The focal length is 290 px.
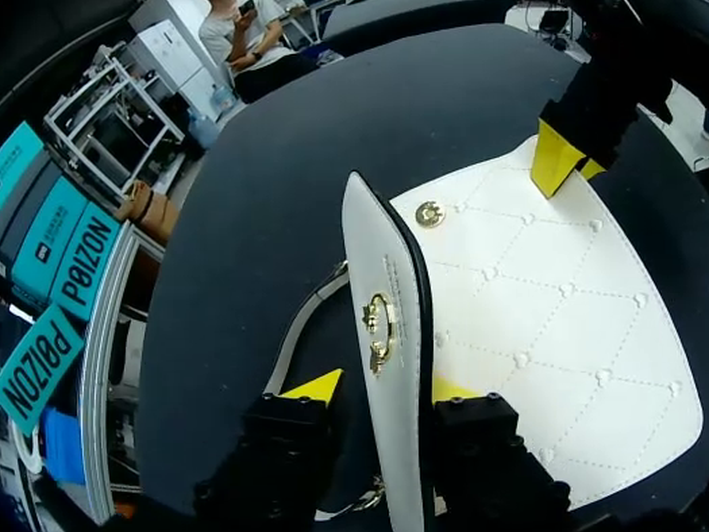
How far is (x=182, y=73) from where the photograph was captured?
9.164 ft

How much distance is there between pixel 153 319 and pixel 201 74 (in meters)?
4.62

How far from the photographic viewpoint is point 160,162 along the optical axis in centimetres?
288.3

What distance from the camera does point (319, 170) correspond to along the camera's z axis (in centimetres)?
30.4

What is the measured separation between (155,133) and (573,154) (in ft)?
12.57

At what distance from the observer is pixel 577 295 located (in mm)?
106

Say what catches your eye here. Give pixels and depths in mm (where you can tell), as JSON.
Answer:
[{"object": "gold clasp", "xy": [377, 331]}, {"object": "strap", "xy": [292, 336], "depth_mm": 207}]

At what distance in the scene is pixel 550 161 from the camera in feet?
0.39

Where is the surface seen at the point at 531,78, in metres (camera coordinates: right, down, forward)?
(0.219, -0.244, 0.256)

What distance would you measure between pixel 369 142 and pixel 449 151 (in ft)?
0.31

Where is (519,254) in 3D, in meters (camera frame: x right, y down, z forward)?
(0.088, -0.007, 0.135)

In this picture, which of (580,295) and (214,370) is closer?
(580,295)

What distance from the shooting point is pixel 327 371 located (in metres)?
0.19

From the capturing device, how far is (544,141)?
0.373ft

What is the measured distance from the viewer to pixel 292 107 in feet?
1.47

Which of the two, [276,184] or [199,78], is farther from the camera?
[199,78]

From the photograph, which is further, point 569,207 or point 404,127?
point 404,127

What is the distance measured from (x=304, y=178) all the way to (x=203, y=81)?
4535 mm
